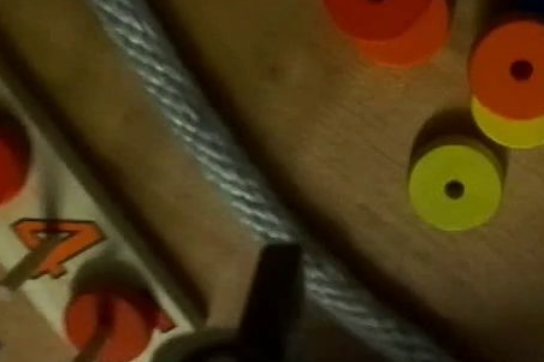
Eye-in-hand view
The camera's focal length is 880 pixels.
Please work out how wide the yellow disc at column 456, row 171 is. No need to be exact. Don't use digits. thirty-four millimetres
Tell me how far into the scene the yellow disc at column 456, row 171 sits, measured from the camera. No need to be exact. Don't use digits. three hundred twenty-nine millimetres
Please tell me the depth of the orange disc at column 521, row 57 as seen from the camera. No need to be exact. Don't use digits. three hundred millimetres
